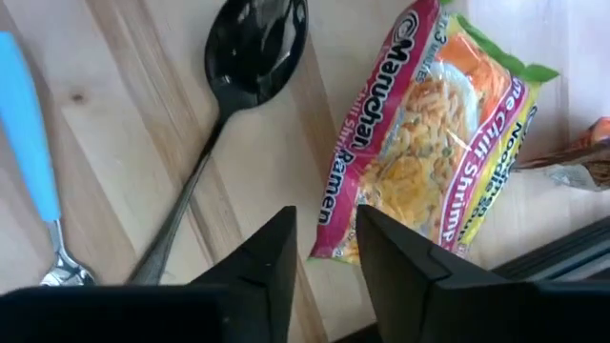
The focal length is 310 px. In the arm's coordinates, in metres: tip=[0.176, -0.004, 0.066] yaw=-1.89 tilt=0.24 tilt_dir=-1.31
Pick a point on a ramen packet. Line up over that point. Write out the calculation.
Ramen packet: pixel (429, 152)
Spot straight below the gripper: (294, 169)
Gap right in the picture ≈ 0.054 m
Gap up in the picture ≈ 0.018 m
Picture right, in the arm's axes = (cos(yaw), sin(yaw)) = (cos(-1.89), sin(-1.89)) = (-0.314, -0.949)
Picture up, in the arm's axes = (-sin(yaw), cos(yaw)) = (0.949, -0.314)
Move = gap right × picture right + gap up × picture up = 0.054 × (-0.314, -0.949) + 0.018 × (0.949, -0.314) = (0.000, -0.057) m
New position = tip + move = (0.176, -0.004) + (0.000, -0.057) = (0.176, -0.061) m
Length of the move = √(0.000² + (-0.057)²) = 0.057 m
Lined up already (within 0.02 m)? 0.057 ≥ 0.02, so no
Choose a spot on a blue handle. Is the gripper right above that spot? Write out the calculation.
Blue handle: pixel (29, 143)
Spot straight below the gripper: (294, 169)
Gap right in the picture ≈ -0.128 m
Gap up in the picture ≈ 0.021 m
Picture right, in the arm's axes = (cos(yaw), sin(yaw)) = (cos(-1.89), sin(-1.89)) = (-0.314, -0.949)
Picture up, in the arm's axes = (-sin(yaw), cos(yaw)) = (0.949, -0.314)
Move = gap right × picture right + gap up × picture up = -0.128 × (-0.314, -0.949) + 0.021 × (0.949, -0.314) = (0.060, 0.115) m
New position = tip + move = (0.176, -0.004) + (0.060, 0.115) = (0.236, 0.111) m
Length of the move = √(0.060² + 0.115²) = 0.130 m
Lined up (within 0.02 m)? 0.130 ≥ 0.02, so no
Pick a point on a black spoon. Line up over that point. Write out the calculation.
Black spoon: pixel (253, 43)
Spot straight below the gripper: (294, 169)
Gap right in the picture ≈ -0.023 m
Gap up in the picture ≈ 0.069 m
Picture right, in the arm's axes = (cos(yaw), sin(yaw)) = (cos(-1.89), sin(-1.89)) = (-0.314, -0.949)
Picture up, in the arm's axes = (-sin(yaw), cos(yaw)) = (0.949, -0.314)
Move = gap right × picture right + gap up × picture up = -0.023 × (-0.314, -0.949) + 0.069 × (0.949, -0.314) = (0.073, 0.000) m
New position = tip + move = (0.176, -0.004) + (0.073, 0.000) = (0.249, -0.004) m
Length of the move = √(0.073² + 0.000²) = 0.073 m
Lined up already (within 0.02 m)? 0.073 ≥ 0.02, so no
